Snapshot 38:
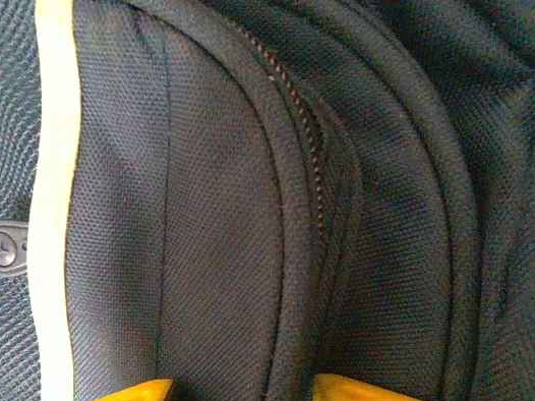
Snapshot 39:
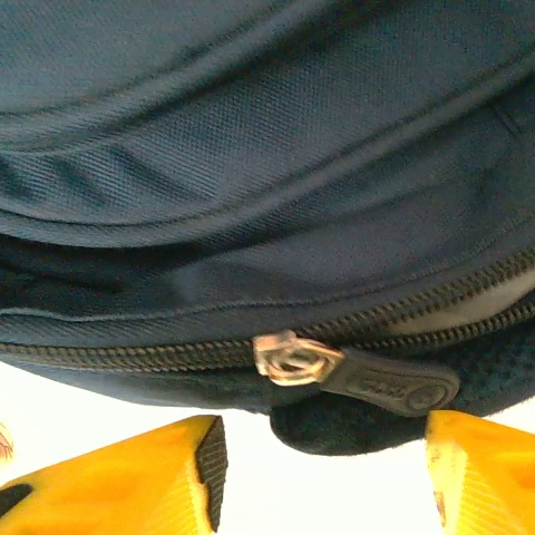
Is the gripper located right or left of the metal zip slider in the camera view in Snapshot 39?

Left

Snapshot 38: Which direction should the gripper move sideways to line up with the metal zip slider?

Left

